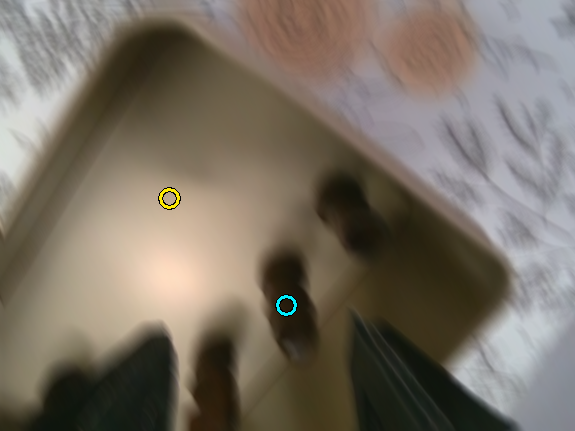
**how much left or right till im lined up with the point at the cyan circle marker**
5mm right

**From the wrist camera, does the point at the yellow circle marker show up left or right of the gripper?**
left

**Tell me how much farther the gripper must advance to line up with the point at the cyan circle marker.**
29mm

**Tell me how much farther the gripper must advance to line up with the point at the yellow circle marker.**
54mm

